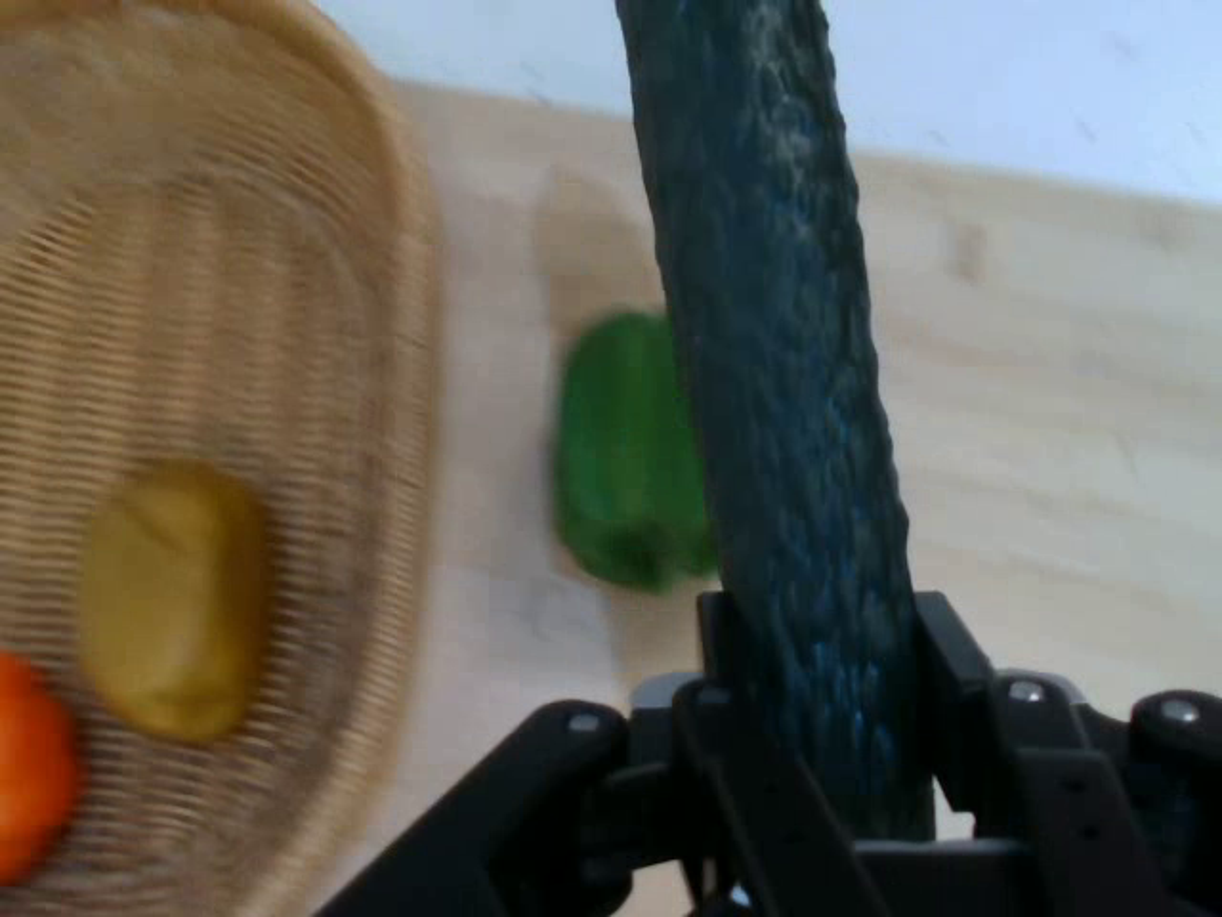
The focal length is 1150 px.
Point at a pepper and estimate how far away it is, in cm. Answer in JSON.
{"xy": [621, 461], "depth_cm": 33.9}
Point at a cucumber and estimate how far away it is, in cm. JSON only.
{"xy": [783, 423], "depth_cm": 15.7}
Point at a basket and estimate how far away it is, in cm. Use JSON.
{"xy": [251, 287], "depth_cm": 44.7}
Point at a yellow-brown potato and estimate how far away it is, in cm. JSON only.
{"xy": [168, 598], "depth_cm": 35.7}
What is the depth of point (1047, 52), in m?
0.43
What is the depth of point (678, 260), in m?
0.16
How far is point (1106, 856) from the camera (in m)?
0.10
